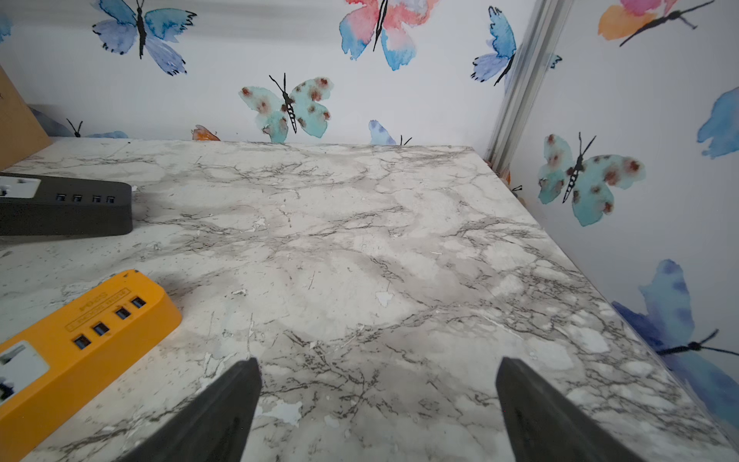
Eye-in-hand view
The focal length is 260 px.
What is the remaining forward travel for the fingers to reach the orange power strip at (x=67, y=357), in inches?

1.6 in

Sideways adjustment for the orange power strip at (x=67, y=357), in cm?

Left by 17.8 cm

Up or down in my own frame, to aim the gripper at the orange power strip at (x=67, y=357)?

Down

